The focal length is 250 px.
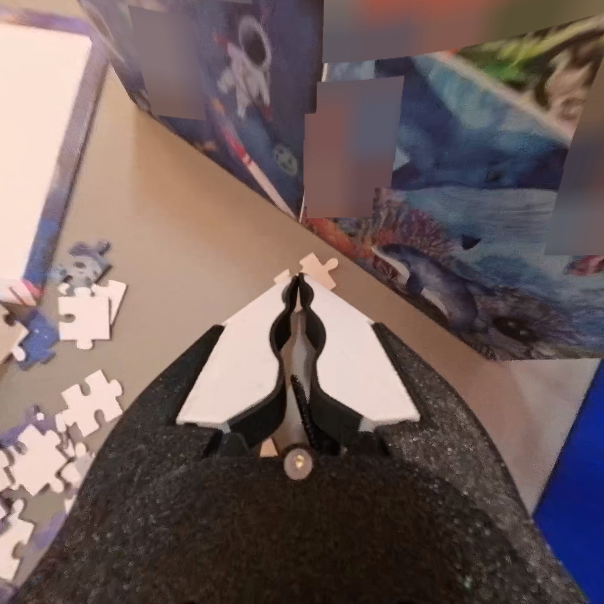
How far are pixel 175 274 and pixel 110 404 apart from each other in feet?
0.294

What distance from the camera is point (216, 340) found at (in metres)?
0.088

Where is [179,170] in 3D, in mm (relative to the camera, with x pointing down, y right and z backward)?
(-92, -86, -177)

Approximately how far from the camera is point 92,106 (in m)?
0.182

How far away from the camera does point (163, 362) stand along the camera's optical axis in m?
0.162

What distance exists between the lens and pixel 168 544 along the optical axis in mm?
41

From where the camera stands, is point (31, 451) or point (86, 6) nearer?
point (86, 6)

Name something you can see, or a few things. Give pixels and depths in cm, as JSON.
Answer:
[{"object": "ocean-print box", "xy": [474, 212], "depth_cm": 9.0}]

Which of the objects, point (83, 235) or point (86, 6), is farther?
point (83, 235)

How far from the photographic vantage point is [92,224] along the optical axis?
0.172 meters

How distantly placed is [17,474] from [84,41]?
0.300 meters

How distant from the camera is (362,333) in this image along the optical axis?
0.091 metres

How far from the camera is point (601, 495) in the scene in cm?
12.6

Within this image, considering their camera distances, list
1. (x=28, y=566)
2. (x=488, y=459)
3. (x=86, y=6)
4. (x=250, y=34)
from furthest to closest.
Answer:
1. (x=28, y=566)
2. (x=86, y=6)
3. (x=250, y=34)
4. (x=488, y=459)

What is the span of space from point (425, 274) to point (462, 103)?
0.259 feet

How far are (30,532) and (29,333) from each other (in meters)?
0.118

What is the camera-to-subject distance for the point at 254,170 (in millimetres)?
154

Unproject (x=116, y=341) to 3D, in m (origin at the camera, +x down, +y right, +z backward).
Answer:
(0.025, -0.120, -0.163)
